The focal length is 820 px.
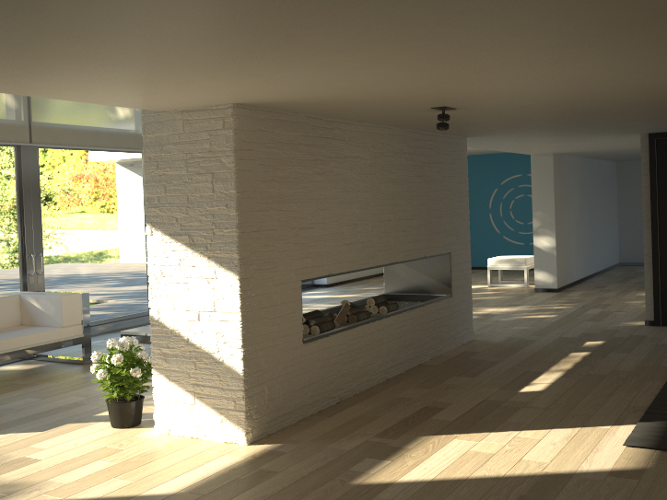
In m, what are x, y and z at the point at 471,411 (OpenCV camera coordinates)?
(0.88, 1.03, 5.28)

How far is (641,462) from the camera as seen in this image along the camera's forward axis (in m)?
4.15

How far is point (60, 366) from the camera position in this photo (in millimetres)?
7336

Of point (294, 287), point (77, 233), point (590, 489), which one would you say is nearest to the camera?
point (590, 489)

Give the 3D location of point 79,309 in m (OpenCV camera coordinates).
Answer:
(-2.27, 0.53, 7.32)

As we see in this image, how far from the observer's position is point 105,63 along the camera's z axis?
10.5ft

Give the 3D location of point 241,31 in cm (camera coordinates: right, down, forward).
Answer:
(-31, -74, 273)

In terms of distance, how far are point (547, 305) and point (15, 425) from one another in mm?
6791

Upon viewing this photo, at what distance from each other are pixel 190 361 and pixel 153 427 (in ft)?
2.01

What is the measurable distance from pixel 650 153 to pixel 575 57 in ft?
16.9

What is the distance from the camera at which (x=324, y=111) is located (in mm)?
5202

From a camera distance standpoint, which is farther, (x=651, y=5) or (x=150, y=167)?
(x=150, y=167)

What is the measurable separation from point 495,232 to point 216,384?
11.3 m

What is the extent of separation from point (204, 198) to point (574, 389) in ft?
9.64

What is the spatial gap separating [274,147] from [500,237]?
11.0 metres

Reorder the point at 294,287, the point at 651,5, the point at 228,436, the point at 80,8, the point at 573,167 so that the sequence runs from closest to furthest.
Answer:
the point at 80,8
the point at 651,5
the point at 228,436
the point at 294,287
the point at 573,167

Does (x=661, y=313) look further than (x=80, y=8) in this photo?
Yes

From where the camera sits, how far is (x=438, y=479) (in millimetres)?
4023

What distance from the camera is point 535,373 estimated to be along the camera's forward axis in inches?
249

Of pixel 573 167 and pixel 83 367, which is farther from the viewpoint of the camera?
pixel 573 167

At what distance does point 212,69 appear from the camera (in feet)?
11.3

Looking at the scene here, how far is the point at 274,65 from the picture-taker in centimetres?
342

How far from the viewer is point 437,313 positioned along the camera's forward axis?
715cm
